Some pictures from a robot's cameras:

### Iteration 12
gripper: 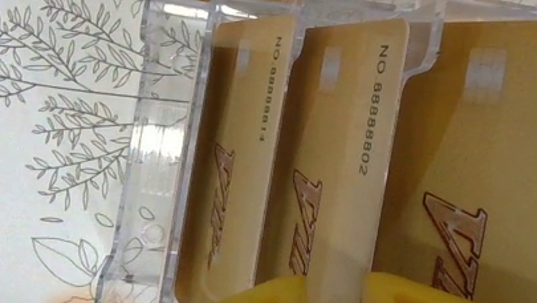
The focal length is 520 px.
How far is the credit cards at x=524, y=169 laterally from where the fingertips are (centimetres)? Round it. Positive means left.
-3

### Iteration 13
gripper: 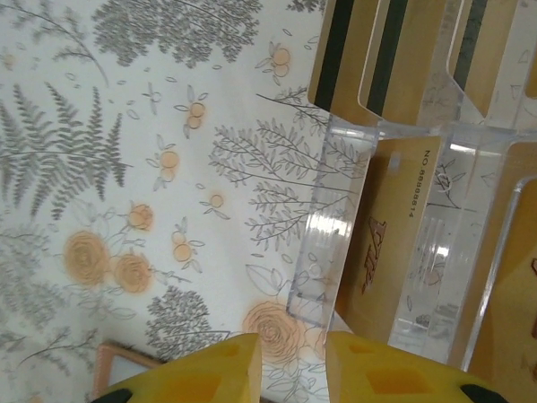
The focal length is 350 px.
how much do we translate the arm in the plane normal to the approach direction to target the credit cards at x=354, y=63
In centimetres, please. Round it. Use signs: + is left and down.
[-3, -7]
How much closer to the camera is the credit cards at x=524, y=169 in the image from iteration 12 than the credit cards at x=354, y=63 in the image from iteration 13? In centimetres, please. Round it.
8

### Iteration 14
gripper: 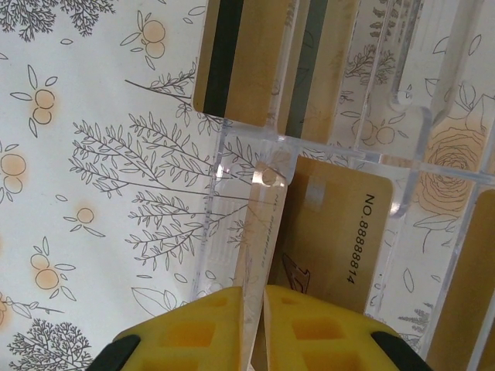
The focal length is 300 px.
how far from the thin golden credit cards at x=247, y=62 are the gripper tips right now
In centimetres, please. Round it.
8

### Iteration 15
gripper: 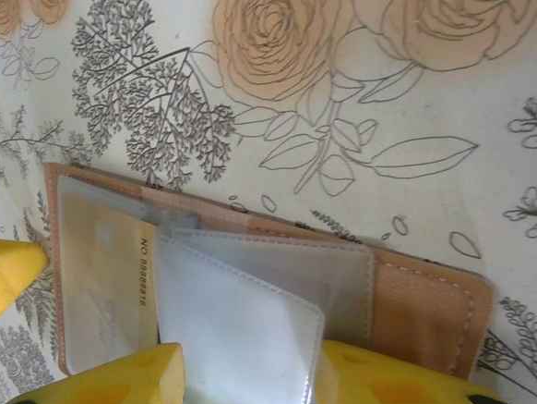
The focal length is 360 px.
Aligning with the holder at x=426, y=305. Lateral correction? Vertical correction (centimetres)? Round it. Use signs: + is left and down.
[-4, -2]
